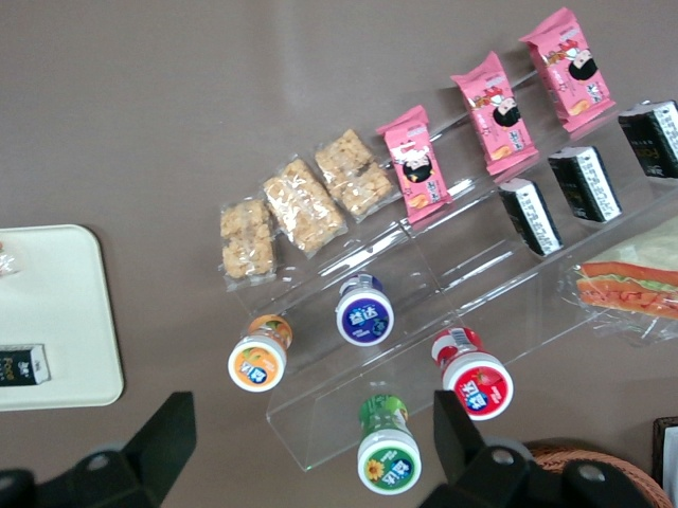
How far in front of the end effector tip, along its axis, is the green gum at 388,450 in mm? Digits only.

180

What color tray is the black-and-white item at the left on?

A white tray

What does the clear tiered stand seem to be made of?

It seems to be made of clear plastic or acrylic.

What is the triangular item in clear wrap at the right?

A wrapped sandwich

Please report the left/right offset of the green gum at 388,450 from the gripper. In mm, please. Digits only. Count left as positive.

-47

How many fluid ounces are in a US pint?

There are 16 US fluid ounces in a US pint.

